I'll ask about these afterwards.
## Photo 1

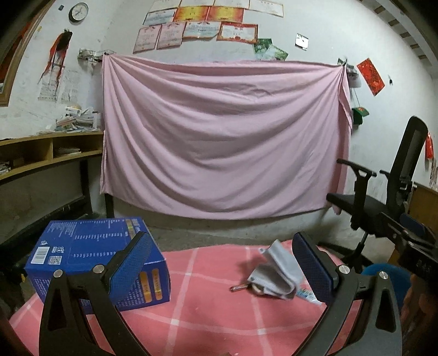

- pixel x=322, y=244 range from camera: 0.982 meters
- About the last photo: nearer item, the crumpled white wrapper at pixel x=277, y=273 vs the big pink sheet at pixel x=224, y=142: the crumpled white wrapper
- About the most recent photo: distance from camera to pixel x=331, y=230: 1.136 meters
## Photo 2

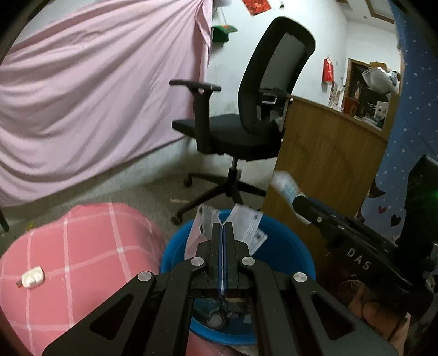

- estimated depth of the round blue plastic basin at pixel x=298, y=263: 0.264 meters
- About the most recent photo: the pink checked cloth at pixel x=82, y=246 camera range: 0.183 meters
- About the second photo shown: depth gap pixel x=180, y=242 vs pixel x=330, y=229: 0.185 meters
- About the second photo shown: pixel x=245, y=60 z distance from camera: 1.004 meters
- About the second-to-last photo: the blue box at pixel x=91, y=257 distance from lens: 0.129 meters
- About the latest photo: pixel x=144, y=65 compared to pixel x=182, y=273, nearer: pixel x=182, y=273
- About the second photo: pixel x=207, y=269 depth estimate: 0.077 meters
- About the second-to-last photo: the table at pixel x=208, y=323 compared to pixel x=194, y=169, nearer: the table at pixel x=208, y=323
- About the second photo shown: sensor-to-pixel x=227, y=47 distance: 0.876 meters
